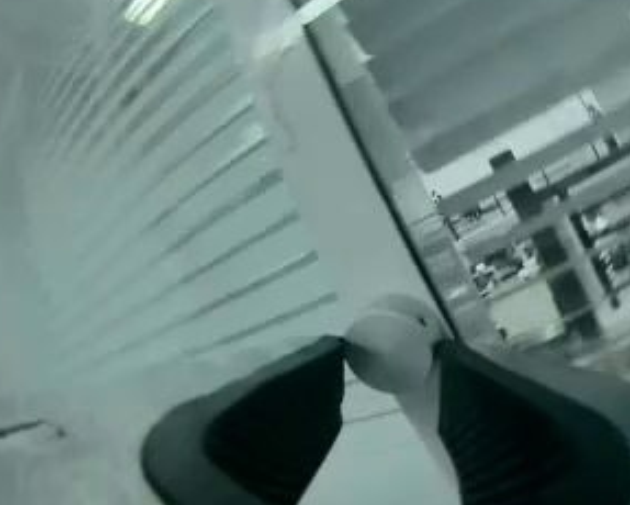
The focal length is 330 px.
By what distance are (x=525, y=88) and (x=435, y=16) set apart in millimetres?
45

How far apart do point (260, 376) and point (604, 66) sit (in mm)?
146

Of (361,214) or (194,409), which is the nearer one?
(194,409)

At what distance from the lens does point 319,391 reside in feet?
0.326

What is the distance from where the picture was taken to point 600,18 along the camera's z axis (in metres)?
0.070

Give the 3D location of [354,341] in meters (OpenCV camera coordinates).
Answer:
(0.013, 0.030, 0.113)

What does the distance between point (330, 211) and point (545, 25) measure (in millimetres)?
105

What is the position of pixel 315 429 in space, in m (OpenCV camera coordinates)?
(-0.001, 0.053, 0.099)

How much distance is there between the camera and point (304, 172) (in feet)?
0.378

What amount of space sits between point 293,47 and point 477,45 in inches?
2.72

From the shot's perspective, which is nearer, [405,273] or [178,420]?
[178,420]

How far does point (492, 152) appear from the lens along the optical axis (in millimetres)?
101

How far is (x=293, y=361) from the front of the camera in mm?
94

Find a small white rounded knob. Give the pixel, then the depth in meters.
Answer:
(389, 330), 0.108 meters

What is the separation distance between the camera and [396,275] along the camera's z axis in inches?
4.30

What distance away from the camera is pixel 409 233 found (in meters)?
0.107

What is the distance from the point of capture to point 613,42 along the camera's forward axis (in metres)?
0.070
